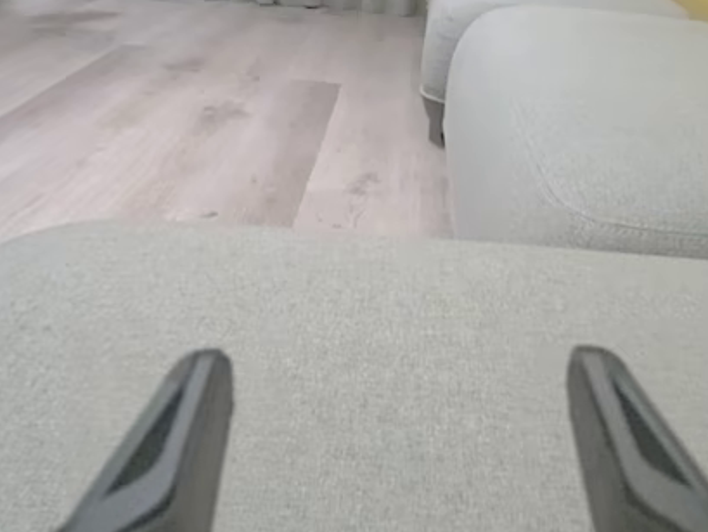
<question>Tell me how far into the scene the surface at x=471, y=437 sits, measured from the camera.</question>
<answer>Close to 307 mm.</answer>
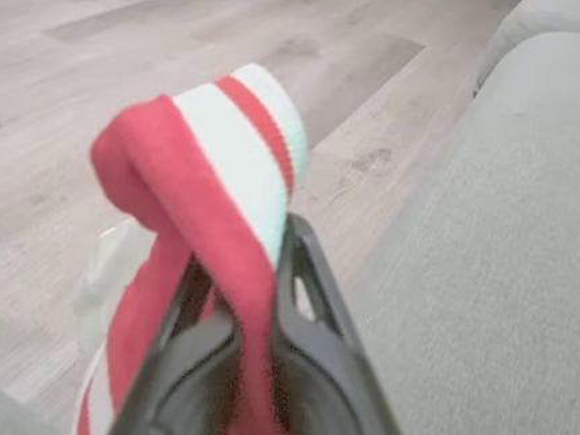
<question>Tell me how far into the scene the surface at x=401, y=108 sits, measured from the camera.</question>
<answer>Close to 1636 mm.</answer>
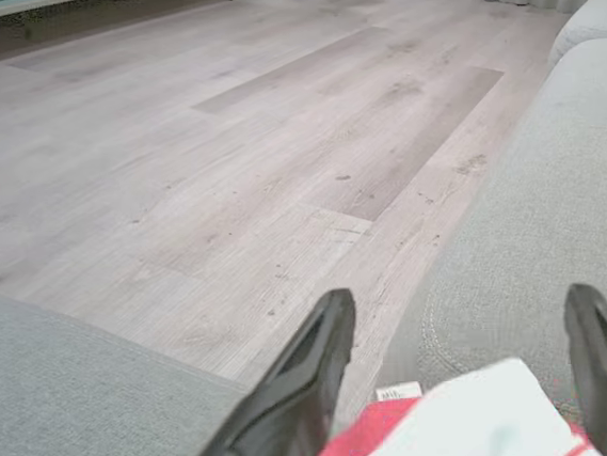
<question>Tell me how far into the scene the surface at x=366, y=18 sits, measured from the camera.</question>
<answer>Close to 2580 mm.</answer>
